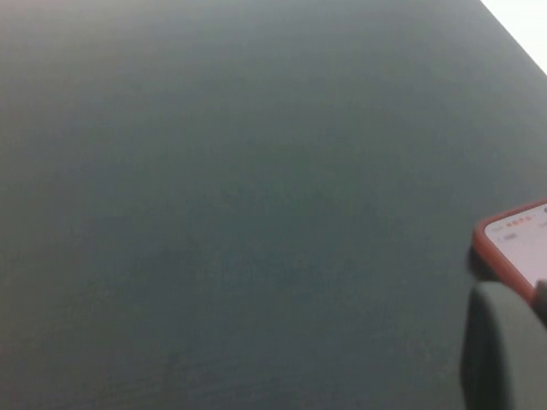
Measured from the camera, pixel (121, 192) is 381 millimetres away.
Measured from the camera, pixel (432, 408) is 273 millimetres away.
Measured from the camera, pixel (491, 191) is 373 millimetres away.
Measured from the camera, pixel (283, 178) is 386 millimetres away.
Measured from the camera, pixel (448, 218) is 358 millimetres away.
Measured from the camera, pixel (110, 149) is 411 millimetres away.
